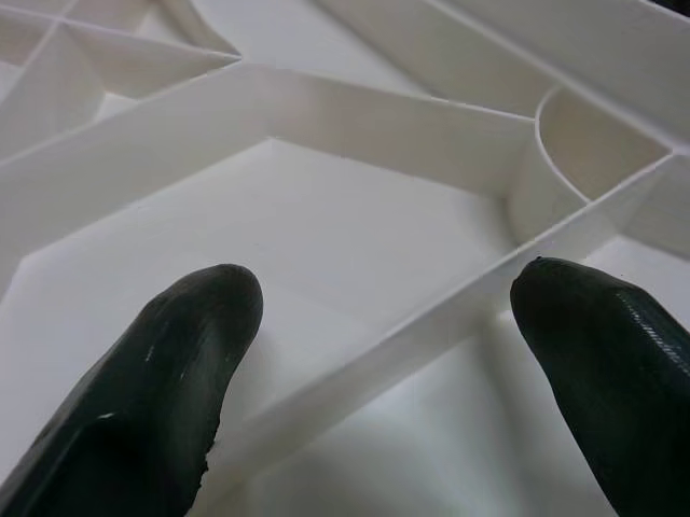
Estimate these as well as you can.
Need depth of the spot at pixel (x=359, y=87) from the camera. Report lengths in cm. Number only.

14.6

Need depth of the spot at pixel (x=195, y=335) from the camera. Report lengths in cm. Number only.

7.1

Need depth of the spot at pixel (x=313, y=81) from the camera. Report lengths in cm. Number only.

15.4

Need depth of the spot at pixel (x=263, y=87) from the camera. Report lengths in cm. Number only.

16.1

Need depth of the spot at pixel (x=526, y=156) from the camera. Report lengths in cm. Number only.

13.2

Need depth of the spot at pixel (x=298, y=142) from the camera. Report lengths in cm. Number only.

17.1

